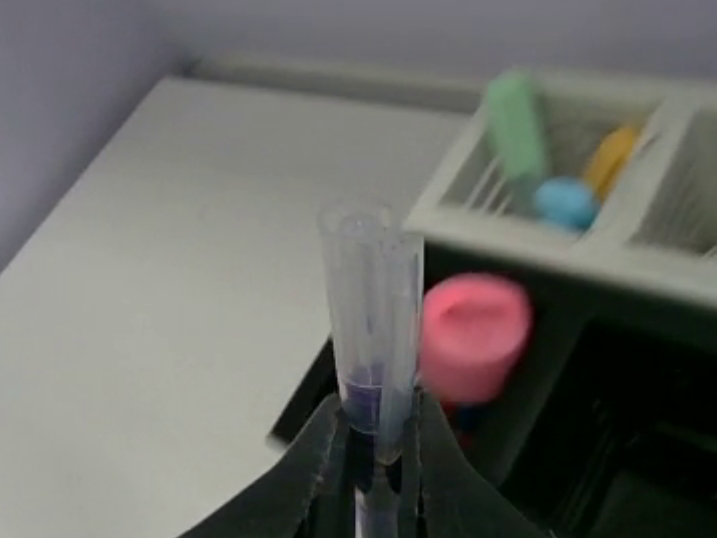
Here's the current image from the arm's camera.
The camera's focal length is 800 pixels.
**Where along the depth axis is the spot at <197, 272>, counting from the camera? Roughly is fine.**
61 cm.

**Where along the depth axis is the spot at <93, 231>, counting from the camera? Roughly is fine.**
70 cm.

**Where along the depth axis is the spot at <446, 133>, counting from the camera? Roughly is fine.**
58 cm.

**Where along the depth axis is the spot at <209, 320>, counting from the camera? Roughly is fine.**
57 cm.

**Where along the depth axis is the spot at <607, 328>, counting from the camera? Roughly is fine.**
29 cm.

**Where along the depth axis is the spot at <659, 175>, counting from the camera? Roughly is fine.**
31 cm.

